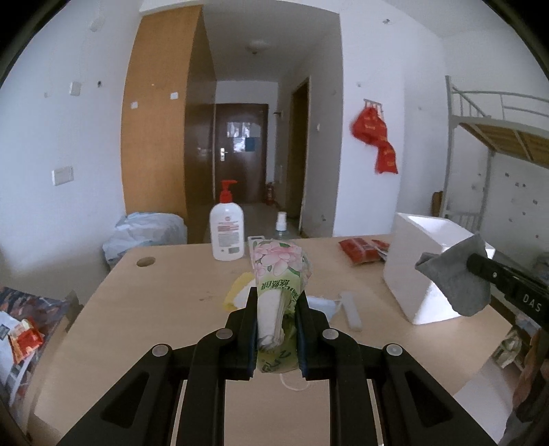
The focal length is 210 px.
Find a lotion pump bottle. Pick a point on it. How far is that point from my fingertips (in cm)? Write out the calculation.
Where the fingertips would meet: pixel (275, 293), depth ≈ 13.1 cm
Lotion pump bottle: pixel (226, 233), depth ≈ 49.3 cm
Forward = object depth − fingertip depth = 49.3 − 13.1 = 36.2 cm
Right of the fingertips ≈ -11.6 cm
Down from the fingertips ≈ -4.6 cm
Total distance = √(forward² + right² + down²) = √(36.2² + (-11.6)² + (-4.6)²) = 38.3 cm
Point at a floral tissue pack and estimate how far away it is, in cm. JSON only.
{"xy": [279, 271], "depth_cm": 10.3}
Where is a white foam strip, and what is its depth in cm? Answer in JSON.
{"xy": [352, 310], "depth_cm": 35.5}
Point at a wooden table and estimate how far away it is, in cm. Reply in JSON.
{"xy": [165, 302], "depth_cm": 35.7}
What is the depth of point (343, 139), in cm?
154.6
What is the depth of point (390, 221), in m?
1.951
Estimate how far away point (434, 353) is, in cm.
23.7
